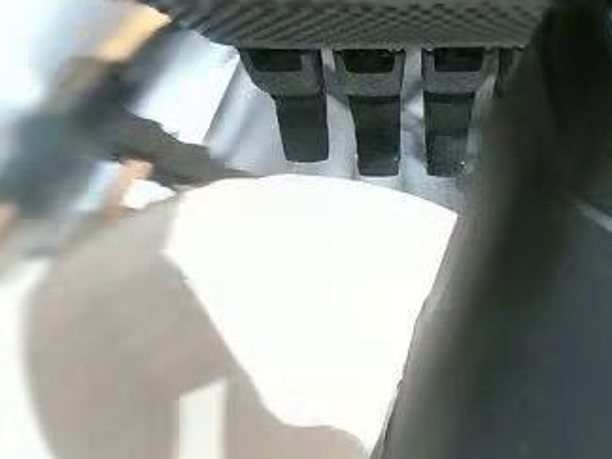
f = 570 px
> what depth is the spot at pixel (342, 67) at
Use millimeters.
122 mm
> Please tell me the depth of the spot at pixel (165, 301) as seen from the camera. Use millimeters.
167 mm
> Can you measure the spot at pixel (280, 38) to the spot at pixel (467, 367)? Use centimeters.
5.0 cm
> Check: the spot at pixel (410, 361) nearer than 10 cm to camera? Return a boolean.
True
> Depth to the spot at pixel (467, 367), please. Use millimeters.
60 mm
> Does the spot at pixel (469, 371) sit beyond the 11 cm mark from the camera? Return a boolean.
False
